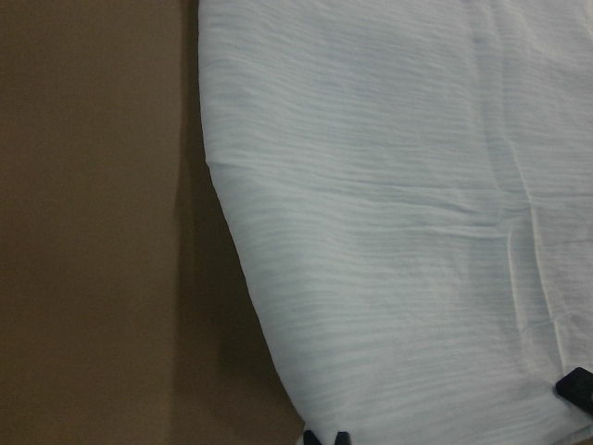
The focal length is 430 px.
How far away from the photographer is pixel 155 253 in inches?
7.76

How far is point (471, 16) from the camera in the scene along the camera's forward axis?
308mm

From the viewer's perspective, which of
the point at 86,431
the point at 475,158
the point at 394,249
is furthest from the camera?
the point at 475,158

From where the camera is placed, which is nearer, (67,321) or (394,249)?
(67,321)

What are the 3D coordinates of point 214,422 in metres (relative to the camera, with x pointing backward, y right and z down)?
(-0.191, -0.037, 0.088)

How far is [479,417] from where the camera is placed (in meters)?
0.237

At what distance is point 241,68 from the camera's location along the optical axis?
22.7cm

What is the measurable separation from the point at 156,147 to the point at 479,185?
0.646 feet

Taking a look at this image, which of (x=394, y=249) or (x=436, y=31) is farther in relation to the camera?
(x=436, y=31)

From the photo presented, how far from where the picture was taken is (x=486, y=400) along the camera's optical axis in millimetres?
241

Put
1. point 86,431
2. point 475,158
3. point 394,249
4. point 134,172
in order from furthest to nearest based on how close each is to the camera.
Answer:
point 475,158 > point 394,249 > point 134,172 > point 86,431

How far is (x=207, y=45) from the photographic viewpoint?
0.222 m

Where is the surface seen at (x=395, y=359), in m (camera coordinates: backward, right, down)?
(-0.221, 0.050, 0.069)

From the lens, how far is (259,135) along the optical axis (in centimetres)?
21.9

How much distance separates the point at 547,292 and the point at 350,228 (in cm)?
14.9

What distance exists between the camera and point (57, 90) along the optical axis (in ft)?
0.644

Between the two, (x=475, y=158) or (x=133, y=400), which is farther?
(x=475, y=158)

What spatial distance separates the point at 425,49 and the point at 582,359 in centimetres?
22.7

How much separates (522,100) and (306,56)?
0.551ft

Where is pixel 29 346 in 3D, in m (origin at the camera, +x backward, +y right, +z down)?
(-0.172, -0.107, 0.049)

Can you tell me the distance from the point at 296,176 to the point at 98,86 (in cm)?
10.4

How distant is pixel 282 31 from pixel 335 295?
5.96 inches

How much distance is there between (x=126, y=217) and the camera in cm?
19.6
